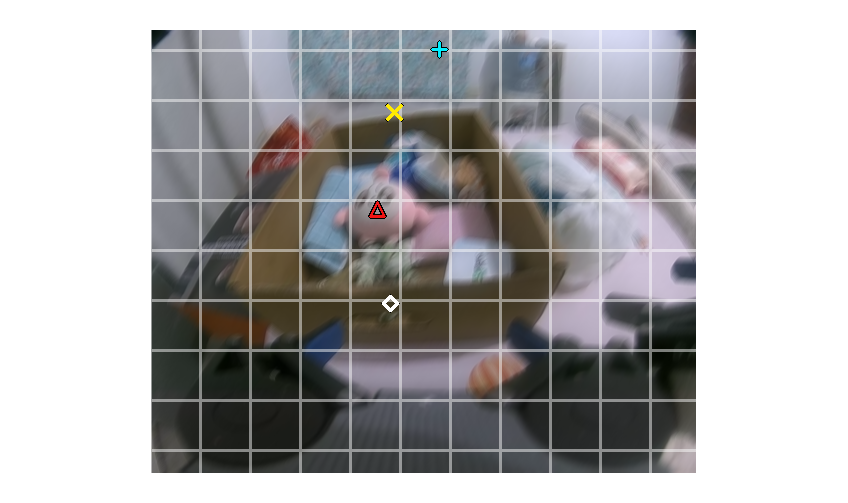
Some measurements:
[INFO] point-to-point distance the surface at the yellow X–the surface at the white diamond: 1.769 m
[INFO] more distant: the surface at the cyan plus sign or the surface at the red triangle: the surface at the cyan plus sign
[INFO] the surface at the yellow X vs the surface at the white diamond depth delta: 1.377 m
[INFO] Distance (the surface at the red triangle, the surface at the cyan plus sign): 1.630 m
